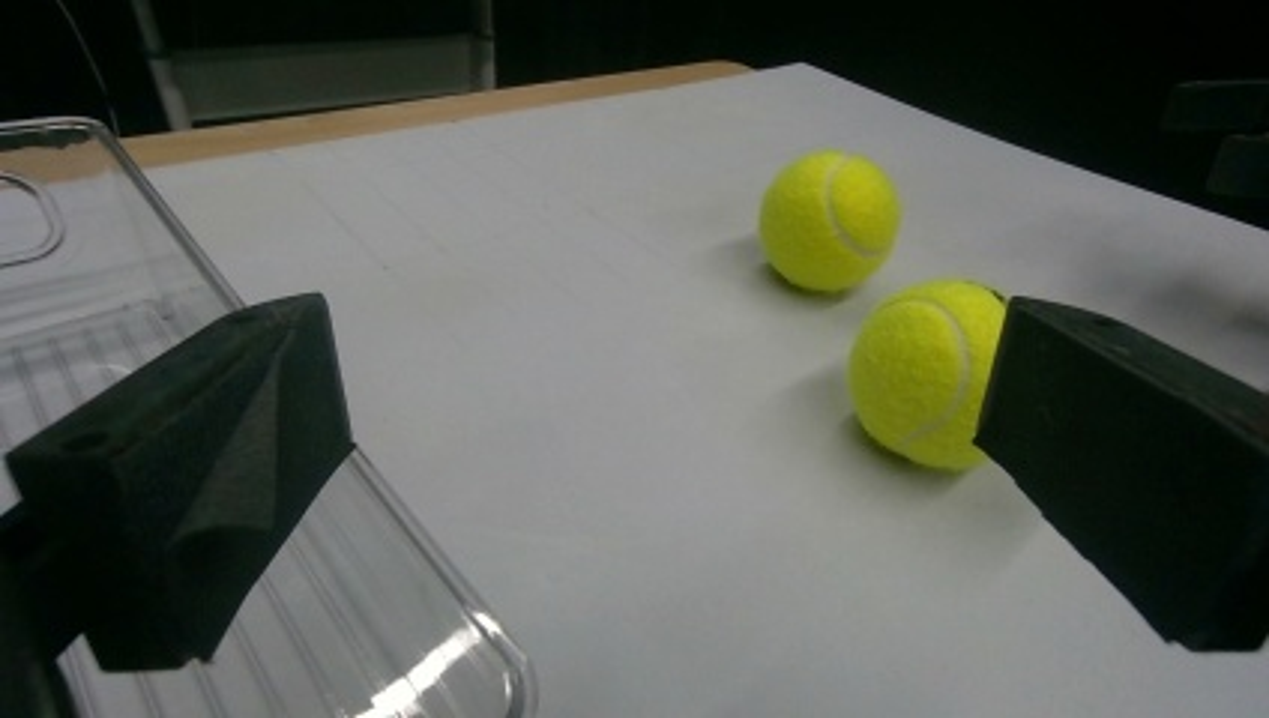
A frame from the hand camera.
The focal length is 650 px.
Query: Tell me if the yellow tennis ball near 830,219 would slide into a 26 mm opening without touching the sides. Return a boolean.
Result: false
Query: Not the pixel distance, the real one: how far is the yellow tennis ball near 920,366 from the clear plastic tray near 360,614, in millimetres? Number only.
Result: 181
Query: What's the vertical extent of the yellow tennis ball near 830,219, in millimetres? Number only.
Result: 63
